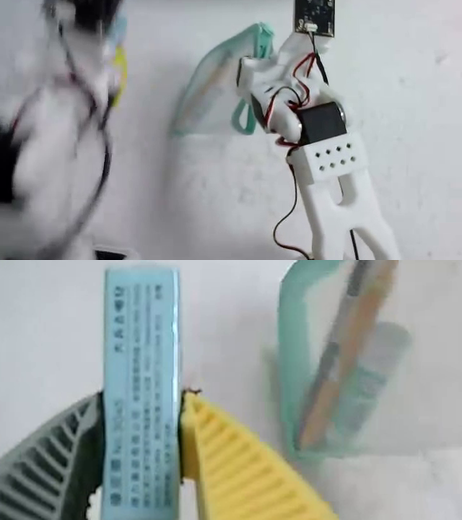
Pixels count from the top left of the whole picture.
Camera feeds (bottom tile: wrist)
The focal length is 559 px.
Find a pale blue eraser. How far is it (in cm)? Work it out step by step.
Position in the image: (142, 336)
Endpoints: (104, 415), (178, 415)
Span in pixels = 178 - 104 = 74 px
True span: about 1.7 cm
Distance = focal length * true span / span in pixels = 559 * 1.7 / 74 = 12.8 cm
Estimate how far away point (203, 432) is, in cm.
12.2
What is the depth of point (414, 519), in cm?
34.1
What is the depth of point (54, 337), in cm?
48.2
